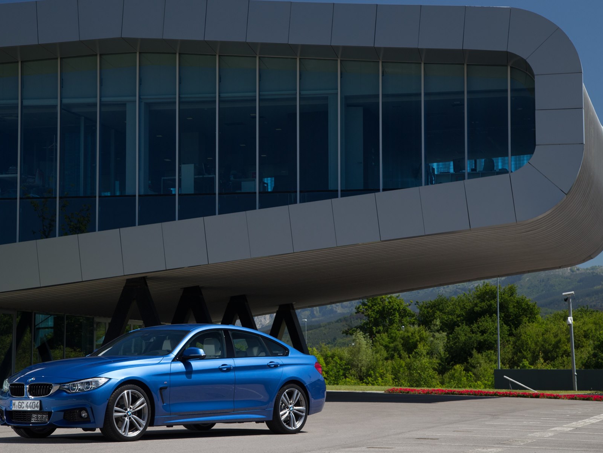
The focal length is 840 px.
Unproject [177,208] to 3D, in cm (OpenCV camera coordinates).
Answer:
(-370, -52, 2506)

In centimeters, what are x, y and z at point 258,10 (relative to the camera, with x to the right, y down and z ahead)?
(-125, -631, 2450)

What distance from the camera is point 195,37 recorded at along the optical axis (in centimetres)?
2476

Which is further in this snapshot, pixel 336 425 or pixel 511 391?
pixel 511 391

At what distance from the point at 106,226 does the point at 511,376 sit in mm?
25707

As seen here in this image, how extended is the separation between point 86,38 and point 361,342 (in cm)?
4871

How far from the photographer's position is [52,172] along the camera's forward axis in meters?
26.1

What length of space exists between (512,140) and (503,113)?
896mm

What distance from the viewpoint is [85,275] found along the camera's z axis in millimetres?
22851

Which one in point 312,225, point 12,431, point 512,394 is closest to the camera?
point 12,431

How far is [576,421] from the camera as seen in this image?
592 inches

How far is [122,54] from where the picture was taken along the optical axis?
26.2m

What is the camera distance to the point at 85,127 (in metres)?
26.0

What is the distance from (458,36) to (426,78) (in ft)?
5.77

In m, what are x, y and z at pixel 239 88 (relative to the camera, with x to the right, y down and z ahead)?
(-1.91, -4.22, 25.66)

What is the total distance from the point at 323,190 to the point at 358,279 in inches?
248

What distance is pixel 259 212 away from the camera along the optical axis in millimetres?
22234

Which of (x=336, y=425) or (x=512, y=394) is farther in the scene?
(x=512, y=394)

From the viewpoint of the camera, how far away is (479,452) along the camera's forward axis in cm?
878

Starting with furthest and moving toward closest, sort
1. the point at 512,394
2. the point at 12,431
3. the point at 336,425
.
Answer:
the point at 512,394
the point at 336,425
the point at 12,431

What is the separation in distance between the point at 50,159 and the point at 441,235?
492 inches

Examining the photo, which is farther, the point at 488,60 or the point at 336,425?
the point at 488,60

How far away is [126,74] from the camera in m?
26.2
